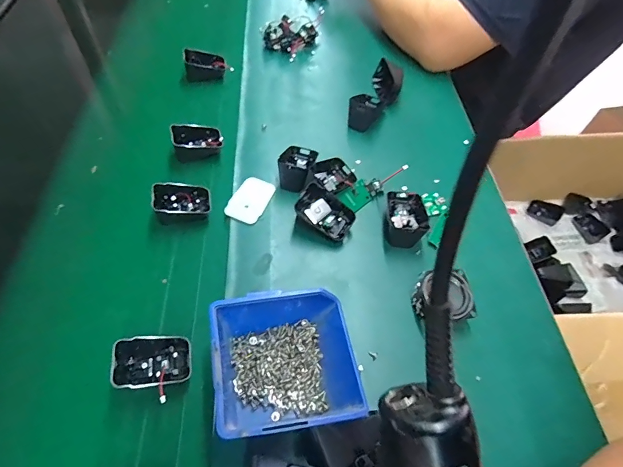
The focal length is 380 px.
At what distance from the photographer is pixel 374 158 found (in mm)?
555

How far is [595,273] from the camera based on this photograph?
89.1 centimetres

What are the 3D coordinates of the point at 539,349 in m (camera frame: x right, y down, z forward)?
(0.225, 0.116, 0.403)

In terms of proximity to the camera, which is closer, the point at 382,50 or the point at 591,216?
the point at 382,50

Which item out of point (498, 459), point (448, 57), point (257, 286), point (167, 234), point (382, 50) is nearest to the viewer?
point (498, 459)

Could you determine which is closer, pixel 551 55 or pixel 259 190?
pixel 259 190

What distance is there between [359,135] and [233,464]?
0.446 m

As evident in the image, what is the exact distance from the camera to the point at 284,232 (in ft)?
1.503

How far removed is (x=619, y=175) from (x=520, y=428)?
83.0 centimetres

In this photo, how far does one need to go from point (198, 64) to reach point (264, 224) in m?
0.336

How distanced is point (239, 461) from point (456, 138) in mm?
501

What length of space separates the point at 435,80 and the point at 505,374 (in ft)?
1.524

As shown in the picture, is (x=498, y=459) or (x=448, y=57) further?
(x=448, y=57)

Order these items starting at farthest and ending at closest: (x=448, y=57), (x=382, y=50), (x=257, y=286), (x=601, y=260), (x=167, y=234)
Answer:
(x=601, y=260), (x=382, y=50), (x=448, y=57), (x=167, y=234), (x=257, y=286)

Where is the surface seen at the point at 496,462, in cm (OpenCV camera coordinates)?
(15.4, 19.3, 33.7)

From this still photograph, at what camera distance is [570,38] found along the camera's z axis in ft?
2.365

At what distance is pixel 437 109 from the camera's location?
1.994ft

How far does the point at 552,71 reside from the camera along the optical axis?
0.776 meters

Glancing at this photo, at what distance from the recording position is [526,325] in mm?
417

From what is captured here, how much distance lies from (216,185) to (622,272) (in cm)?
89.2

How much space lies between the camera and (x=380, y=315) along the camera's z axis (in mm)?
410

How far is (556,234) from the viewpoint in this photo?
3.114 feet

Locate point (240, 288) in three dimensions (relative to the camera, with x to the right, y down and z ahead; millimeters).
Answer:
(-79, 60, 407)
